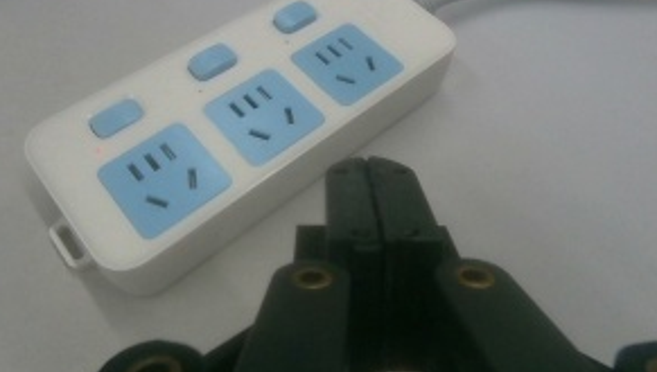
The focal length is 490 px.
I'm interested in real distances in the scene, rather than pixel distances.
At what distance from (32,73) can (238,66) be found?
101 millimetres

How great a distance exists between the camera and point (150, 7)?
23.9cm

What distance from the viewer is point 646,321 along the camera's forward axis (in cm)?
18.3

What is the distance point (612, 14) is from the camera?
26.2 cm

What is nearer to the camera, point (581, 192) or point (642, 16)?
point (581, 192)

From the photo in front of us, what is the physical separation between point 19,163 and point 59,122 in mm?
38

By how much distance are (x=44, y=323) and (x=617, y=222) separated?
22.0 cm

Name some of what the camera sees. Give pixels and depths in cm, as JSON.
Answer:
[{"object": "power strip", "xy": [240, 120], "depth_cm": 17.6}]

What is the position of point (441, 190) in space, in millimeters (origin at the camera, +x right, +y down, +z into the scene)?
(46, 2, 203)

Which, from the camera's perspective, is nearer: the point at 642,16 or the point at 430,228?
the point at 430,228

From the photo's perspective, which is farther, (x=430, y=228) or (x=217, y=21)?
(x=217, y=21)

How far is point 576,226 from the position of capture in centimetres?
20.0

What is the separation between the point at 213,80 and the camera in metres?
0.185

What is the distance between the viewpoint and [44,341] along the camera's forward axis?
0.163m

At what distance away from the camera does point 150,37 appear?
230 millimetres

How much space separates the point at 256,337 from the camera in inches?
2.44

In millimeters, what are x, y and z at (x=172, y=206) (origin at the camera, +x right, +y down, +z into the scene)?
(-51, 6, 158)

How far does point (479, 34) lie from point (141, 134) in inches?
6.79
